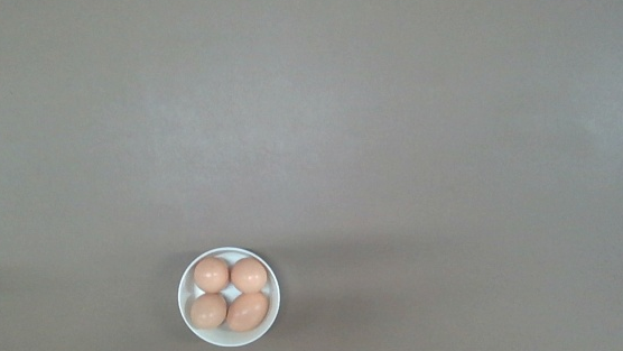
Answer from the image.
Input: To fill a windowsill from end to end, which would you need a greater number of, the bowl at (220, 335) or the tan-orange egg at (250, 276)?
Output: The tan-orange egg
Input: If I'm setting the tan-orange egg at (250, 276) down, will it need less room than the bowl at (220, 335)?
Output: Yes
